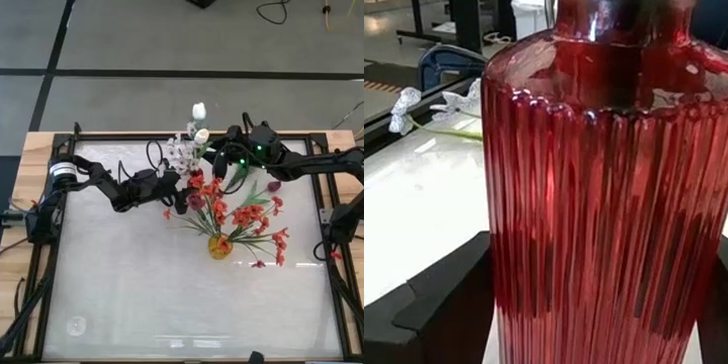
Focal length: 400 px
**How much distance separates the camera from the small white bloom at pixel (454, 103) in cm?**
32.0

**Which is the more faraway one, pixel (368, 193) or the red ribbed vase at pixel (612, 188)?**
pixel (368, 193)

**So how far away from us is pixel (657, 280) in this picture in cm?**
7.8

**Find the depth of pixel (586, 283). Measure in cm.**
7.8

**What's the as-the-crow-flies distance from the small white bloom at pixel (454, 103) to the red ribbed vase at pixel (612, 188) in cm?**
27.5

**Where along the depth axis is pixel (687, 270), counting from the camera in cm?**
8.0

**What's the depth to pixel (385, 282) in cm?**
18.1

